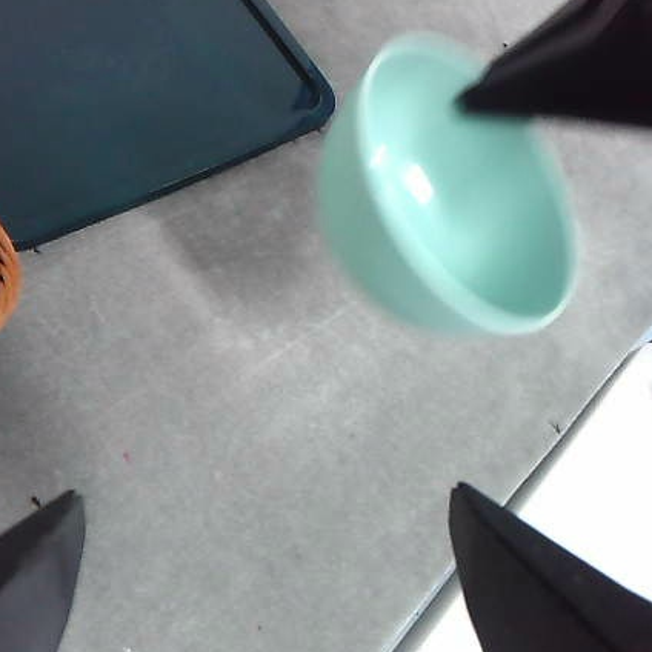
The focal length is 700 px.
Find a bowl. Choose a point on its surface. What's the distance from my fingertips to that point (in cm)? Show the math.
Where the fingertips would meet: pixel (275, 506), depth ≈ 12.3 cm
Bowl: pixel (445, 203), depth ≈ 33.3 cm
Ahead = object depth - fingertip depth = 33.3 - 12.3 = 21.0 cm
Right of the fingertips ≈ 8.2 cm
Down from the fingertips ≈ -9.4 cm
Total distance = √(ahead² + right² + down²) = √(21.0² + 8.2² + (-9.4)²) = 24.4 cm
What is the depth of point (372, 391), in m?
0.396
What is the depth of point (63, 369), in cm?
32.4
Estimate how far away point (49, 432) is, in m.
0.309
